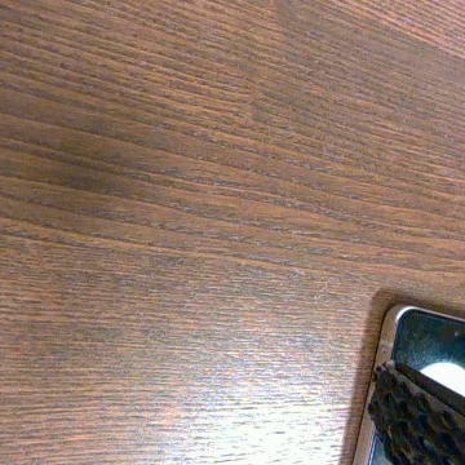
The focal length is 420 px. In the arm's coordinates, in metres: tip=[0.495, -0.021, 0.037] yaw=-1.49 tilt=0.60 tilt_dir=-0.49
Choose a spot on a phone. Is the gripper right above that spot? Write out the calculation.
Phone: pixel (451, 348)
Going straight down, the gripper lands at: (135, 340)
Gap right in the image: about 0.139 m
Gap up in the image: about -0.011 m
Image right, in the arm's axes = (cos(yaw), sin(yaw)) = (cos(-1.49), sin(-1.49)) = (0.081, -0.997)
Image up, in the arm's axes = (-sin(yaw), cos(yaw)) = (0.997, 0.081)
Move = gap right * image right + gap up * image up = 0.139 * (0.081, -0.997) + (-0.011) * (0.997, 0.081) = (0.000, -0.139) m
New position = tip + move = (0.495, -0.021) + (0.000, -0.139) = (0.495, -0.160) m
Length of the move = sqrt(0.000^2 + (-0.139)^2) = 0.139 m
Lined up (within 0.02 m)? 0.139 >= 0.02, so no
